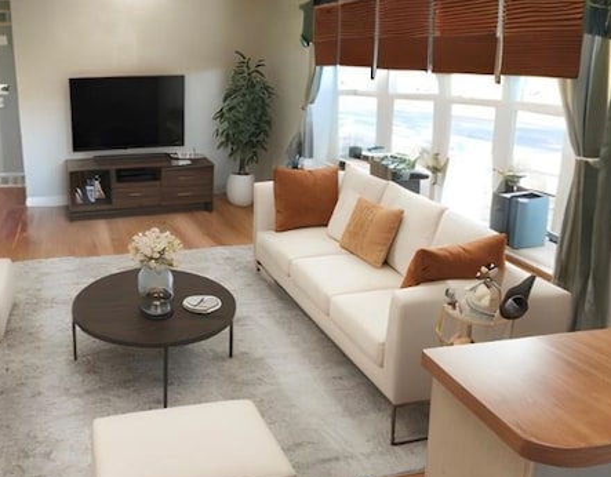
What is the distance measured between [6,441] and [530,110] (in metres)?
3.29

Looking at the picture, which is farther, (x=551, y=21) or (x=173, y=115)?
(x=173, y=115)

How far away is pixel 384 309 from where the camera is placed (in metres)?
3.59

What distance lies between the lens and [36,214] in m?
7.43

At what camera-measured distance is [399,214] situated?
421cm

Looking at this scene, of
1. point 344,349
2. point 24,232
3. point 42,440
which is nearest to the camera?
point 42,440

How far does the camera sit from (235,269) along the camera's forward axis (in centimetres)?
559

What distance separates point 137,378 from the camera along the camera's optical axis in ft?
12.1

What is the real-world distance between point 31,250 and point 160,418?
402 centimetres

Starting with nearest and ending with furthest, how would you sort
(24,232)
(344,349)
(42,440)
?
(42,440) < (344,349) < (24,232)

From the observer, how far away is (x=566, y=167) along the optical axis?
377 centimetres

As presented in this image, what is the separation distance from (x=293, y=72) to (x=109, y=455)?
17.9ft

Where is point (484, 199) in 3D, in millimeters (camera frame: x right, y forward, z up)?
(1185, 4648, 259)

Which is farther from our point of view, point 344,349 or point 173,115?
point 173,115

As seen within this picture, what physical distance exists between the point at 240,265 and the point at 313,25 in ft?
7.64

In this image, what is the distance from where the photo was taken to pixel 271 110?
7.84m

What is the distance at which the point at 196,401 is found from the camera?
3.45 meters

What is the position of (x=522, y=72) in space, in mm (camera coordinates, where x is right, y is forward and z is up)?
(1122, 3662, 861)

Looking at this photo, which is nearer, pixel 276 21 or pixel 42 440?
pixel 42 440

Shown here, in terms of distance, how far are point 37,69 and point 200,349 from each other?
4655 millimetres

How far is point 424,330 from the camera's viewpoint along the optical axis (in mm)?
3087

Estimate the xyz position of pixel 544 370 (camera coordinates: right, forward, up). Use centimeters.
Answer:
(67, 196, -37)

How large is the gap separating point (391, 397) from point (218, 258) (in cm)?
303
